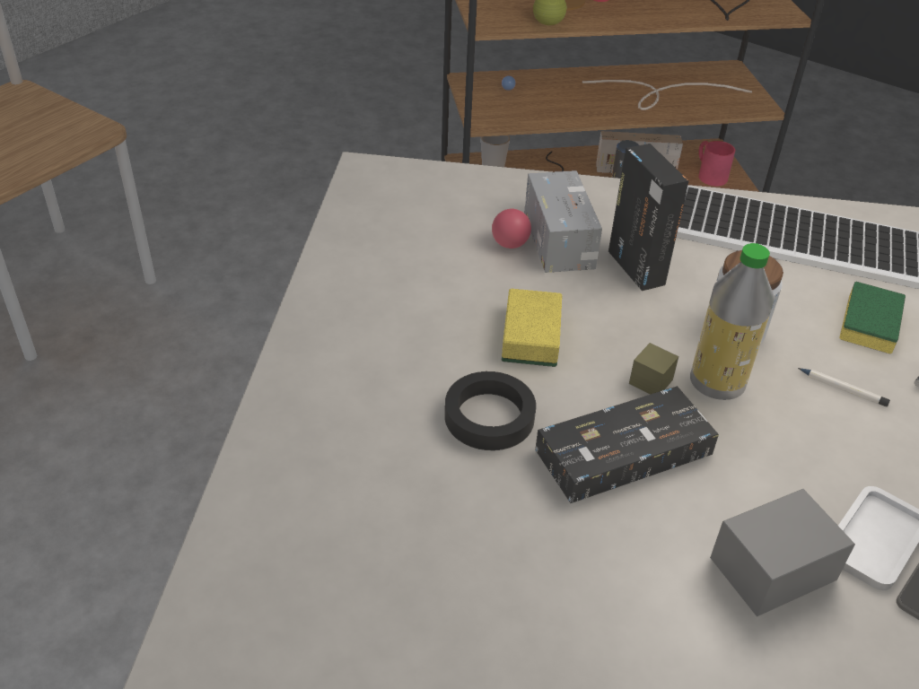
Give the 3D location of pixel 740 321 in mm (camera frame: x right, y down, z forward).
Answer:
(321, -26, 1115)

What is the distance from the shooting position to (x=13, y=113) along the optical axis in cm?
237.4

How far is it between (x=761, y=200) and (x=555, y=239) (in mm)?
381

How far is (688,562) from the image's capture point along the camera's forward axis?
101.9cm

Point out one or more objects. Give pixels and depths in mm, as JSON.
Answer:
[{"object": "box", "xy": [781, 551], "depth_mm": 955}]

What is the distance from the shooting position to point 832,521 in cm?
98.5

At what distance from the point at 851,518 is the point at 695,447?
7.04 inches

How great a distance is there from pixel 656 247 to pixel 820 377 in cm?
26.7

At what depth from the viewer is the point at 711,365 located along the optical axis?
1.173m

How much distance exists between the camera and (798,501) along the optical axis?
3.288 ft

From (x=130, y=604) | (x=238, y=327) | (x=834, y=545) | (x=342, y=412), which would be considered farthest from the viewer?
(x=238, y=327)

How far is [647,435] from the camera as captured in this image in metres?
1.101

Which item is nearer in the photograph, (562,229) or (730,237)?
(562,229)

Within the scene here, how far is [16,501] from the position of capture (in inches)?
81.75

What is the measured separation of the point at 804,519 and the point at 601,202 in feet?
2.204

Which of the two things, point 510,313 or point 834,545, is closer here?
point 834,545

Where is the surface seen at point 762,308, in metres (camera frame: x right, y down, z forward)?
(0.343, -0.041, 1.107)

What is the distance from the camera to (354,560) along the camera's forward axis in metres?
1.006
